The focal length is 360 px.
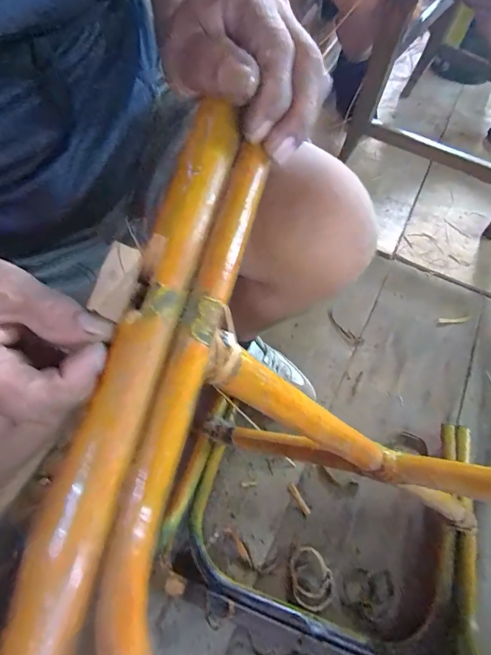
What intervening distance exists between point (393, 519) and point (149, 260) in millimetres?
615

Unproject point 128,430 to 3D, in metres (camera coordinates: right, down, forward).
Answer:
(-0.053, 0.046, 0.165)

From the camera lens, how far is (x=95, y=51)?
237 millimetres

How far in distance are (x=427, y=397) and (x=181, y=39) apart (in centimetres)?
71.1

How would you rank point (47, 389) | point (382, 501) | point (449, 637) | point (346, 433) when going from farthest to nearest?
point (382, 501), point (449, 637), point (346, 433), point (47, 389)

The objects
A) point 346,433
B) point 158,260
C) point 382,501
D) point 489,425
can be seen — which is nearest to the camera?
point 158,260

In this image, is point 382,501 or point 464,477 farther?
point 382,501

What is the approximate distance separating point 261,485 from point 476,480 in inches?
15.15

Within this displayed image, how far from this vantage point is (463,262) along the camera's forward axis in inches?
33.82

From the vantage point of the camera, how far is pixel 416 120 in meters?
1.129

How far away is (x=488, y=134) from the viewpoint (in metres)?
1.101

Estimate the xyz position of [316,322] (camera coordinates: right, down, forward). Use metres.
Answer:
(0.151, -0.011, 0.778)

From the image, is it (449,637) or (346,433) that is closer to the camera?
(346,433)

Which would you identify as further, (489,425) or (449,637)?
(489,425)

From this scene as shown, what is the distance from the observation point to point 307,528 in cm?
58.9

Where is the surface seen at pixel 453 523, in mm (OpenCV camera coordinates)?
(311, 294, 548)

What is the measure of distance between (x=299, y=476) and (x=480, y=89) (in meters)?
1.392

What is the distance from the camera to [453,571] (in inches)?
21.29

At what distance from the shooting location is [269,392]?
23.9 centimetres

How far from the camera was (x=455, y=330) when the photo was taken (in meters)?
0.758

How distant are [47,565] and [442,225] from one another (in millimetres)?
1016

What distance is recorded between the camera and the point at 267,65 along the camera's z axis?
0.171 metres

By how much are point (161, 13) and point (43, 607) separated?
0.337 m
